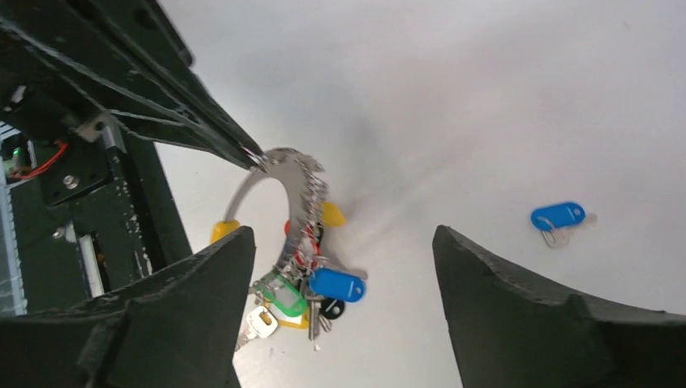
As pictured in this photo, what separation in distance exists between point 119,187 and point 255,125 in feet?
0.505

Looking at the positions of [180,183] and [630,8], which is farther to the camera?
[630,8]

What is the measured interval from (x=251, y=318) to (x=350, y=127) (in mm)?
208

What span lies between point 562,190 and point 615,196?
0.151 feet

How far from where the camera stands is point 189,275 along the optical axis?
0.091 meters

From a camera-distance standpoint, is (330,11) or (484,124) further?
(330,11)

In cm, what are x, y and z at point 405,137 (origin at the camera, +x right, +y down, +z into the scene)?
(6.3, -5.8, 36.5)

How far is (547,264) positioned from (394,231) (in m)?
0.135

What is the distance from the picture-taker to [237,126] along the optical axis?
185 mm

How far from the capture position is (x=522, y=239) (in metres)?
0.318

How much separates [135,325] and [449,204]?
0.304 metres

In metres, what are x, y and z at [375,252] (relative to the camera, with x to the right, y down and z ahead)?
(0.029, 0.053, 0.327)

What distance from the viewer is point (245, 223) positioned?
0.348 m

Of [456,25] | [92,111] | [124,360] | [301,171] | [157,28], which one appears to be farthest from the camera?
[456,25]

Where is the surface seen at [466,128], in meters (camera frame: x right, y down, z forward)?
(0.125, -0.066, 0.363)

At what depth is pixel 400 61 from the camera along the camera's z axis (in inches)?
15.74

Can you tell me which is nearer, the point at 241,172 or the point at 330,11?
the point at 241,172

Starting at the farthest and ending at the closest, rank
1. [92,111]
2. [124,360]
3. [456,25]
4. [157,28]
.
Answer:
[456,25] > [92,111] > [157,28] > [124,360]

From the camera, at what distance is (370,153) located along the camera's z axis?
14.27 inches

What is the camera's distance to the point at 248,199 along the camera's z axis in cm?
35.6

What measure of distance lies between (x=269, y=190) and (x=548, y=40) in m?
0.346

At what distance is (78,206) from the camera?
370 mm

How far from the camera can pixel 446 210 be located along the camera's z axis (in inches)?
13.15
